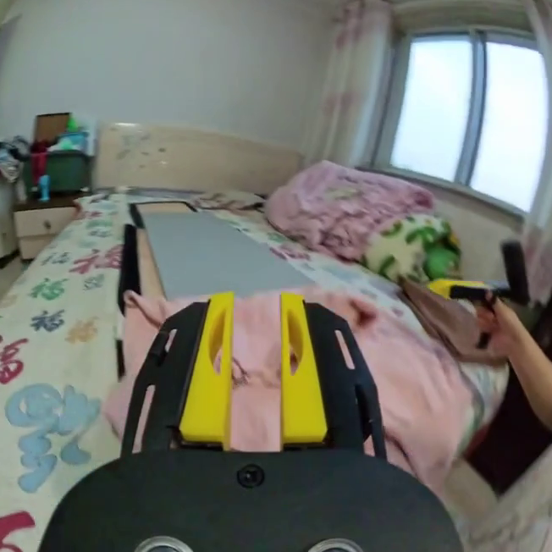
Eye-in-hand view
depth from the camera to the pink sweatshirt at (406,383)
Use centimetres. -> The pink sweatshirt at (406,383) sits about 52.6 cm away.
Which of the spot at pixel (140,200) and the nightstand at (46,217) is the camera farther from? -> The spot at pixel (140,200) is further away.
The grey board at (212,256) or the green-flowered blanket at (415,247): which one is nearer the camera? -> The grey board is closer to the camera.
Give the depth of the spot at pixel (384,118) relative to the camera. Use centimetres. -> Roughly 247.3 cm.
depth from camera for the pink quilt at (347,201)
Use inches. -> Roughly 65.4 in.
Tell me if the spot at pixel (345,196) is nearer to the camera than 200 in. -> yes
